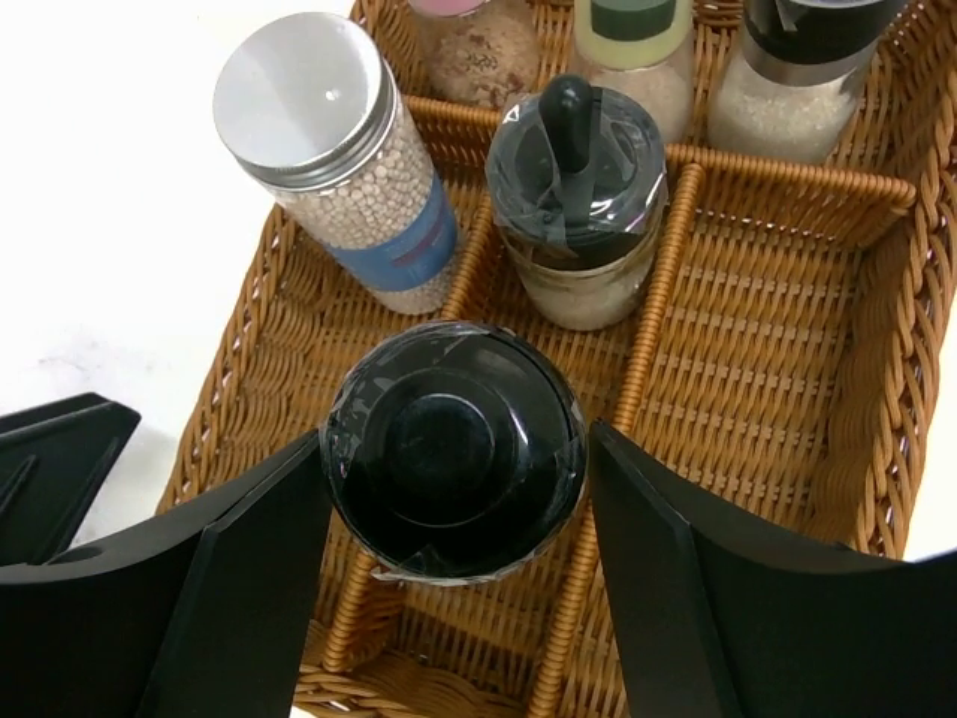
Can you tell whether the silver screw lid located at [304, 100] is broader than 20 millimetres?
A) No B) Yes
B
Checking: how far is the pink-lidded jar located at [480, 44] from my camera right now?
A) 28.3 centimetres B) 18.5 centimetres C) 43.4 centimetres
A
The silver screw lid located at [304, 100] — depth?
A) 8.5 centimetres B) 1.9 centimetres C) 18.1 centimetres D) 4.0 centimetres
C
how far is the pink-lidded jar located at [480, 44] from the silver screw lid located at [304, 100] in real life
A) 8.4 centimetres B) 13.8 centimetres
B
